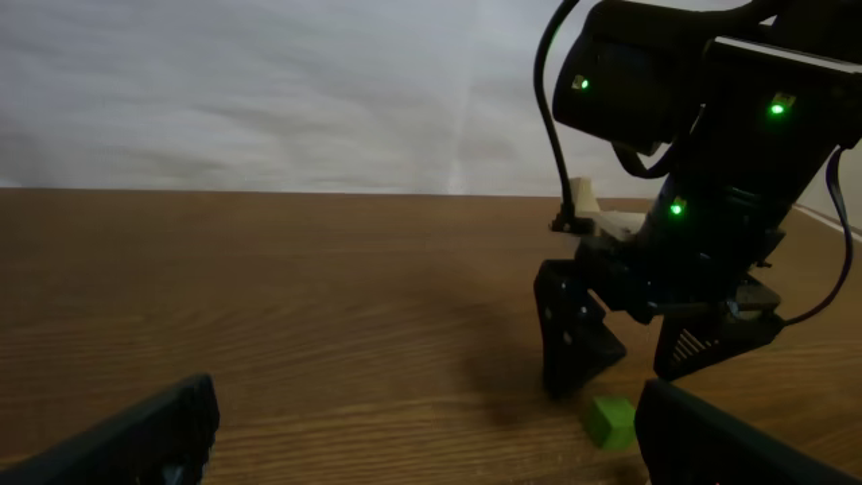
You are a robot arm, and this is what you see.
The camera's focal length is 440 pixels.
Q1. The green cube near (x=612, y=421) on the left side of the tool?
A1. No.

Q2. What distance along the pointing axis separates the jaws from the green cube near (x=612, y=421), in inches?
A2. About 6.2 inches.

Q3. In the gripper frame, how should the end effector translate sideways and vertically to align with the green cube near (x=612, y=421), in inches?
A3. Right by 5.0 inches, down by 7.0 inches.

